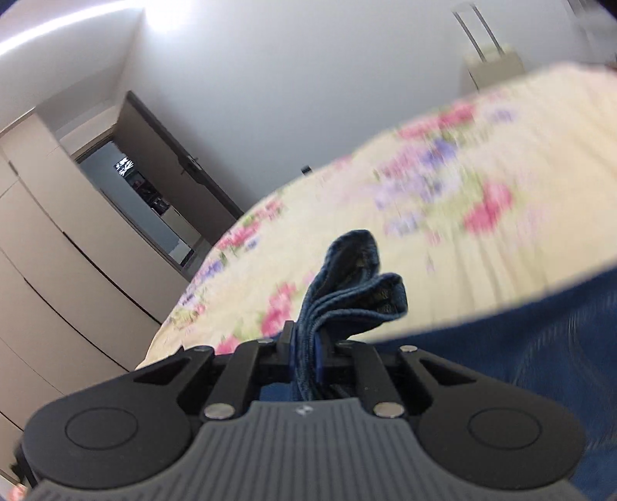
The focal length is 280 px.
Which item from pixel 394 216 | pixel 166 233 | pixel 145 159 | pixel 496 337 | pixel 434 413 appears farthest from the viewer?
pixel 166 233

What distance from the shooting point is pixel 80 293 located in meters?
1.430

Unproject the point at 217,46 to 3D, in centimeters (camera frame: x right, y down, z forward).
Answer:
(-67.0, -161.0, 168.8)

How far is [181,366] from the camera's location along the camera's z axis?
0.078 m

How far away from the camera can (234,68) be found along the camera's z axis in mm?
1797

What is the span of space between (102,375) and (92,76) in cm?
258.1

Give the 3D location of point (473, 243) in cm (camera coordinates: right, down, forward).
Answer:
(24.0, -2.0, 36.3)

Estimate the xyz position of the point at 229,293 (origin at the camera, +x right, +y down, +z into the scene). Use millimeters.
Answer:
(-217, 100, 802)

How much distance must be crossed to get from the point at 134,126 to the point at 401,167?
2545 mm

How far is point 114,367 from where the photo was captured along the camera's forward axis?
148.1 cm

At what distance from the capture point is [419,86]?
152.5 centimetres

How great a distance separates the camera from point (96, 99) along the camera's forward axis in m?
2.063

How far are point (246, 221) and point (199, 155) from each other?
65.42 inches

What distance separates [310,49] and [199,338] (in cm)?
185.1

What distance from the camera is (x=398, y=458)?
0.135 ft

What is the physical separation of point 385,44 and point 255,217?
1389 mm

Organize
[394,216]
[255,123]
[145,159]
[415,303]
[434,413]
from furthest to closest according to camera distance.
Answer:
[145,159] > [255,123] > [394,216] > [415,303] > [434,413]

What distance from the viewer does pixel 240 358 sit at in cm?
8.3

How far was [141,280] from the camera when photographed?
1.797m

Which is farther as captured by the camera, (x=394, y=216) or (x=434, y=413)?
(x=394, y=216)

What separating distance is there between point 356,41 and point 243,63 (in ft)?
2.788

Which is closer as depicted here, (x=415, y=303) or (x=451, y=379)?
(x=451, y=379)
